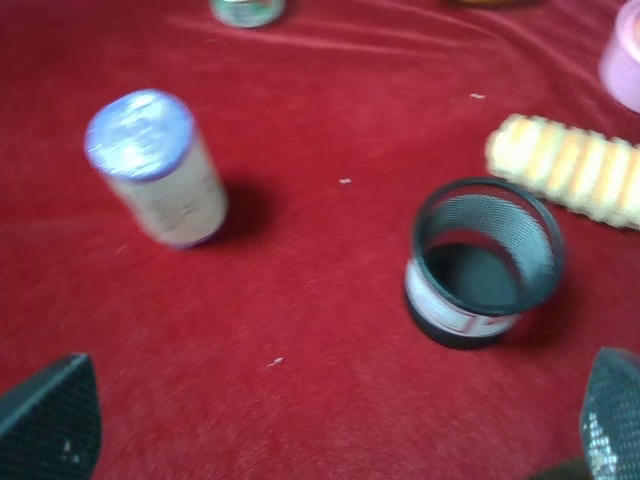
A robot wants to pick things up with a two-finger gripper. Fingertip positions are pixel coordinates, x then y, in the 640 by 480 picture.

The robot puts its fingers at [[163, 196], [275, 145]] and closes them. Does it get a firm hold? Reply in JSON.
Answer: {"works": false, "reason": "finger_hits_object"}

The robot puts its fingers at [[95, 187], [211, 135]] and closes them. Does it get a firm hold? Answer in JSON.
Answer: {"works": true}

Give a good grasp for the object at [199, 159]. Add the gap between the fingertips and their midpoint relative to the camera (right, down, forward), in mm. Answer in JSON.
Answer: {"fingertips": [[92, 186], [212, 131]], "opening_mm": 85, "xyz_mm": [-114, -56, 404]}

